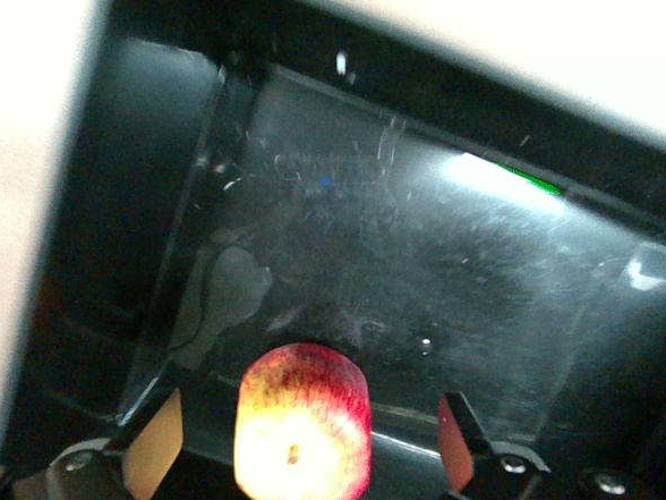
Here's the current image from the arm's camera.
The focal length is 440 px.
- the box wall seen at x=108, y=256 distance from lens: 17.9 centimetres
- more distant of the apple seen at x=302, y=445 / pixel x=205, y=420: pixel x=205, y=420
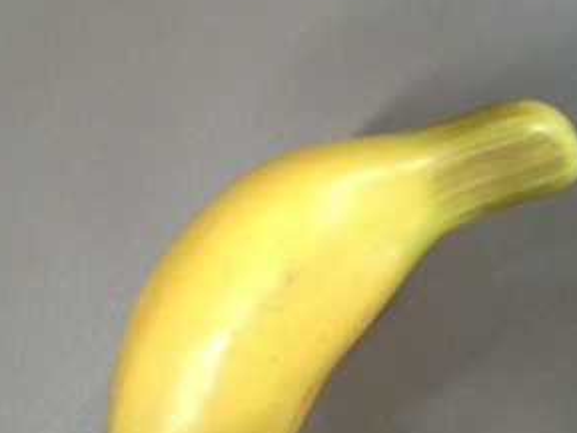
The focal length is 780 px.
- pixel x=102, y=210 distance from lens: 23.6 centimetres
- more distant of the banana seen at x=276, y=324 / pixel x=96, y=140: pixel x=96, y=140
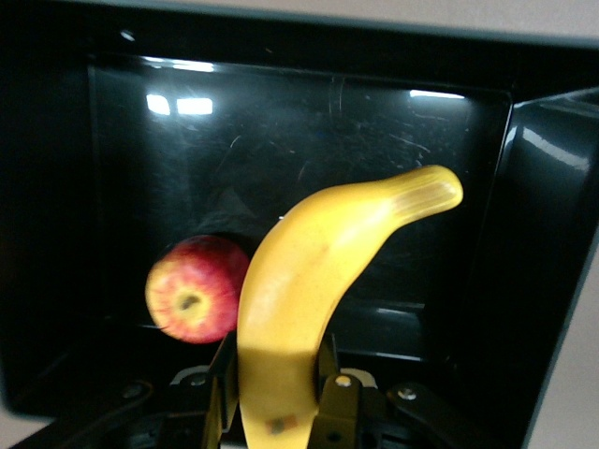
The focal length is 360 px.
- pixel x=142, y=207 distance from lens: 28.7 centimetres
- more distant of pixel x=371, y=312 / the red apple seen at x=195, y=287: pixel x=371, y=312
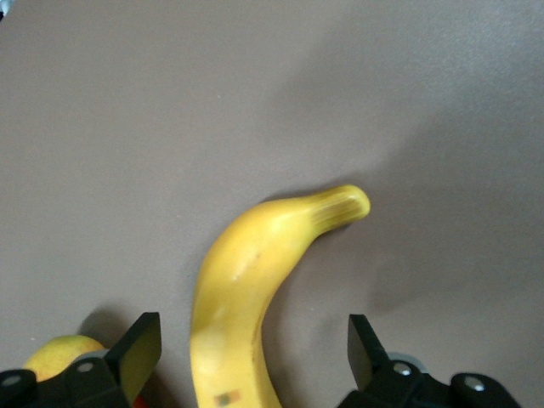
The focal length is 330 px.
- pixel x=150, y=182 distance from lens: 18.8 centimetres
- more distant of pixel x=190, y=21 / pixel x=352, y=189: pixel x=190, y=21
